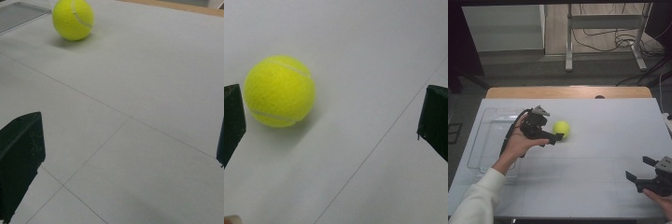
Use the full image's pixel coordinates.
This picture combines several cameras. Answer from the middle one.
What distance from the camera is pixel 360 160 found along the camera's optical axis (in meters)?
0.21

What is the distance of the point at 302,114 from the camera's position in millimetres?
180

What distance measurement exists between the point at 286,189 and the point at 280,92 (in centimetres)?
9.1

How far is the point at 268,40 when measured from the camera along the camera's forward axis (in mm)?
250

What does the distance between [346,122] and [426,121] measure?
0.13 m

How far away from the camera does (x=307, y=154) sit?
0.660 feet

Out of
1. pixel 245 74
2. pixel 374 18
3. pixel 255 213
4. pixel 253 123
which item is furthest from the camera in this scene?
pixel 374 18

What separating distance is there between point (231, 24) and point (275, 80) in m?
0.15

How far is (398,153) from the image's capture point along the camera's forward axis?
0.22m

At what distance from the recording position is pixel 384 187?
0.20 m

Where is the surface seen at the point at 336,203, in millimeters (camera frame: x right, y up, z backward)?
(0, -85, -188)

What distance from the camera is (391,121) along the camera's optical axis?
23.8 centimetres

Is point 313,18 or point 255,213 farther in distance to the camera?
point 313,18

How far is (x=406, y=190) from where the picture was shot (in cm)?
20.8

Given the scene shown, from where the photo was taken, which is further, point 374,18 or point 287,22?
point 374,18

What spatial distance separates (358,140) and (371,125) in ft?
0.08

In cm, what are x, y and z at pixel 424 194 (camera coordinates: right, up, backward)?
(8.8, -8.3, -21.0)

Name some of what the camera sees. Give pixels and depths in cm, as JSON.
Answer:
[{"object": "ball", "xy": [279, 92], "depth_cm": 15.8}]
